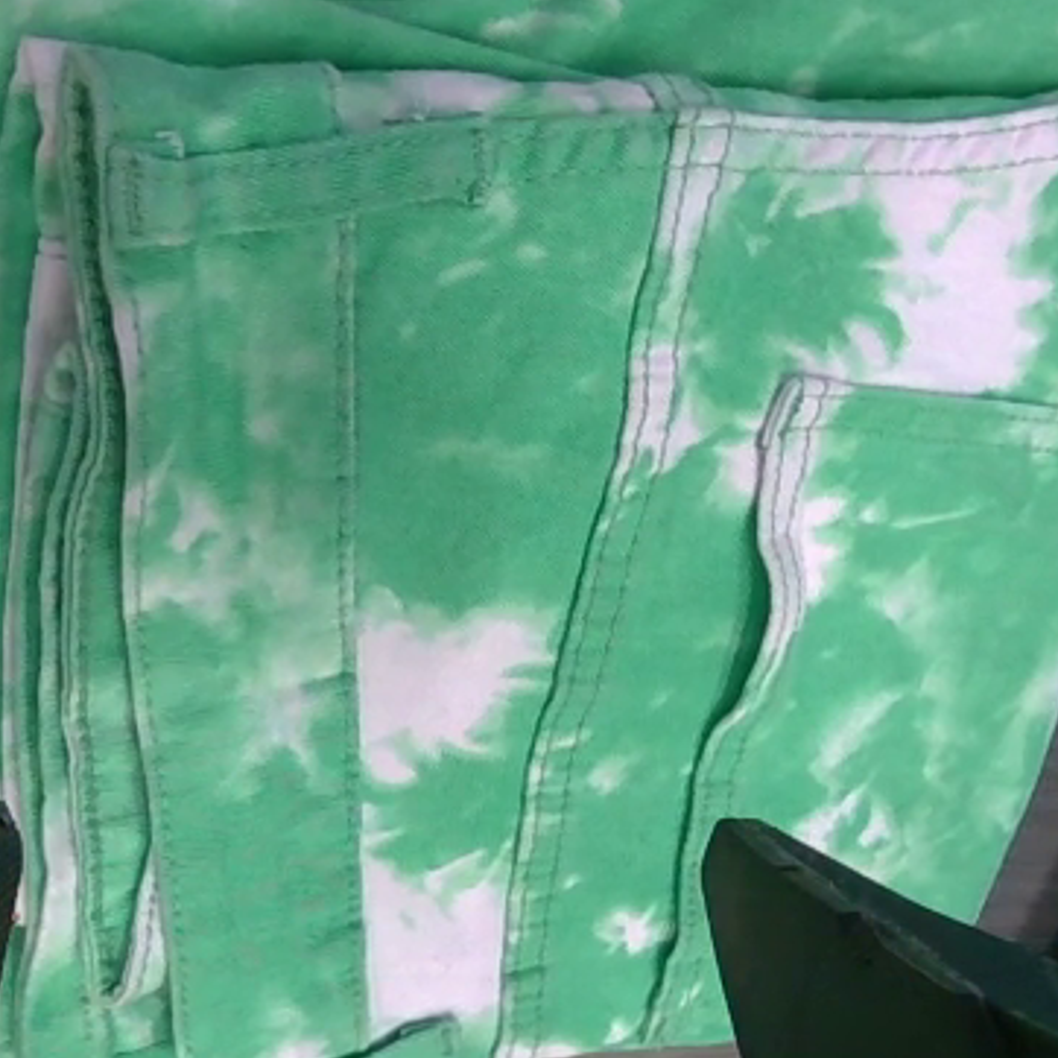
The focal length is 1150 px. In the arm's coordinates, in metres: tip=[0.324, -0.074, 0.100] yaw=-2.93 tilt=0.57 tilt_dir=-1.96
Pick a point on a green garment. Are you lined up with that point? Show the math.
Green garment: pixel (469, 436)
Where the gripper would land: (255, 655)
Gap right in the image: about 0.038 m
Gap up in the image: about 0.037 m
Image right, in the arm's axes = (cos(yaw), sin(yaw)) = (cos(-2.93), sin(-2.93)) = (-0.978, -0.210)
Image up, in the arm's axes = (-sin(yaw), cos(yaw)) = (0.210, -0.978)
Move = gap right * image right + gap up * image up = 0.038 * (-0.978, -0.210) + 0.037 * (0.210, -0.978) = (-0.029, -0.044) m
Goal = tip + move = (0.324, -0.074) + (-0.029, -0.044) = (0.295, -0.118) m
Distance to move = sqrt((-0.029)^2 + (-0.044)^2) = 0.053 m
Lined up (within 0.02 m)? 0.053 >= 0.02, so no
